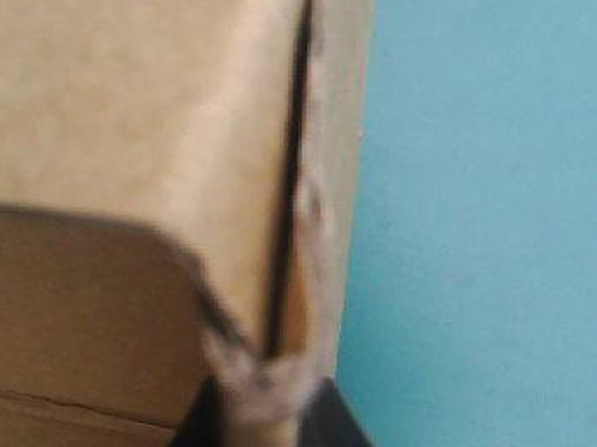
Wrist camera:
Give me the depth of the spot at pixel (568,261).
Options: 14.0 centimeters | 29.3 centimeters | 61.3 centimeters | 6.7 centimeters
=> 29.3 centimeters
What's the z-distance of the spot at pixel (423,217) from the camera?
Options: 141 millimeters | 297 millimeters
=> 297 millimeters
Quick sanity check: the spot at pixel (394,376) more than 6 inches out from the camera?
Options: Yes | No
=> Yes
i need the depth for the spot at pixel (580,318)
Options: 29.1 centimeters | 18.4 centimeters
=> 29.1 centimeters
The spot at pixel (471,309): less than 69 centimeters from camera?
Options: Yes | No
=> Yes
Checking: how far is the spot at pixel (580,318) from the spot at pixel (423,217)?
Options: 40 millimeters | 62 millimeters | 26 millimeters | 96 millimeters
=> 62 millimeters
